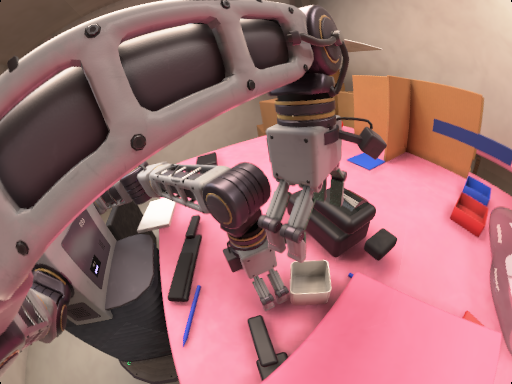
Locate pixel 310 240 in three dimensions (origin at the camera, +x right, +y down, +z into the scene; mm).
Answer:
(140, 124, 469)

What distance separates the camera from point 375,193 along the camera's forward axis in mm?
575

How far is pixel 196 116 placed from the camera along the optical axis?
7.1cm

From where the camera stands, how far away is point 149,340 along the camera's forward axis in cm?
48.4

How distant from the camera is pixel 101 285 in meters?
0.393

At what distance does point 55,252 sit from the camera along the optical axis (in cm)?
25.7

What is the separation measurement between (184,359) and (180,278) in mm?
192

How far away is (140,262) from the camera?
1.664 ft

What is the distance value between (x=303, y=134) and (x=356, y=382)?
34.0 cm

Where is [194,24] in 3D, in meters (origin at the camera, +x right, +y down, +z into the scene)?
(-0.032, -0.087, 0.069)

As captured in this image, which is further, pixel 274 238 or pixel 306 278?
pixel 306 278

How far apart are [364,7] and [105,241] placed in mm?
3422

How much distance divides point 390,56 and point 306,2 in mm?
1574

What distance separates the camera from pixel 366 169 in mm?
718

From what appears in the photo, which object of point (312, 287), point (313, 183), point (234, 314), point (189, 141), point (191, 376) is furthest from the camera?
point (189, 141)

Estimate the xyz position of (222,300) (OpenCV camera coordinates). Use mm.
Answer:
(-72, 232, 362)

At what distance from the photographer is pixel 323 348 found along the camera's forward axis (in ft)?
0.704

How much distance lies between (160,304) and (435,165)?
1284 millimetres

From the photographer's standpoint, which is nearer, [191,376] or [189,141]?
[191,376]

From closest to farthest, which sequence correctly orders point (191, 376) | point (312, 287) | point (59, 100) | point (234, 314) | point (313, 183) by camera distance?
point (59, 100)
point (313, 183)
point (191, 376)
point (234, 314)
point (312, 287)

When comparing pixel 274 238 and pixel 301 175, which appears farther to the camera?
pixel 274 238

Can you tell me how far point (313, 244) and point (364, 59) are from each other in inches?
111.72

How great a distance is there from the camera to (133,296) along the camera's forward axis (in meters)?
0.397
